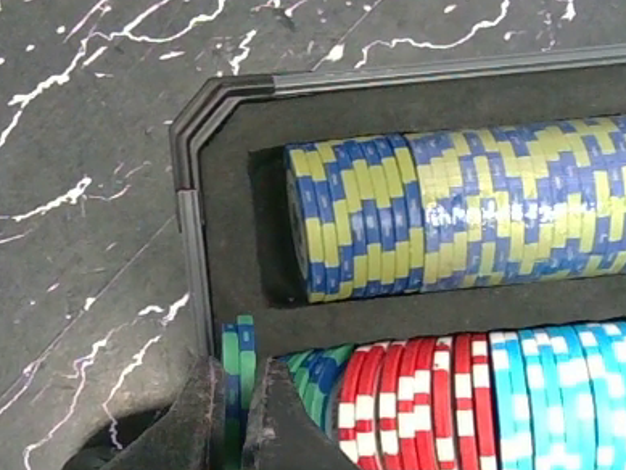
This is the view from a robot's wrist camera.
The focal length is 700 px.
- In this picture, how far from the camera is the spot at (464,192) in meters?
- 0.160 meters.
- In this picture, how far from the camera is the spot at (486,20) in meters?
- 0.229 meters.
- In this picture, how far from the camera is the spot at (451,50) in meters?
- 0.228 meters.
